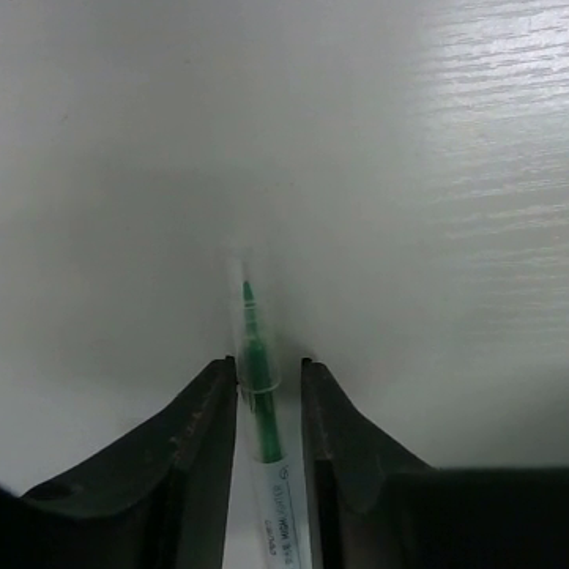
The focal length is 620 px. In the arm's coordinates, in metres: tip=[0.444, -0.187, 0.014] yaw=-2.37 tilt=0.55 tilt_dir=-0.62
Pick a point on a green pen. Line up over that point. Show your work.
Green pen: at (259, 368)
Spot straight below the gripper: (266, 371)
Offset right in the picture: about -0.002 m
Offset up in the picture: about 0.001 m
Picture right, in the arm's axes = (cos(yaw), sin(yaw)) = (cos(-2.37), sin(-2.37)) = (-0.717, -0.697)
Picture up, in the arm's axes = (-sin(yaw), cos(yaw)) = (0.697, -0.717)
Move = offset right * picture right + offset up * picture up = -0.002 * (-0.717, -0.697) + 0.001 * (0.697, -0.717) = (0.002, 0.001) m
Goal = tip + move = (0.444, -0.187) + (0.002, 0.001) = (0.446, -0.186) m
Distance to move = sqrt(0.002^2 + 0.001^2) = 0.002 m
Lined up already (within 0.02 m)? 0.002 < 0.02, so yes
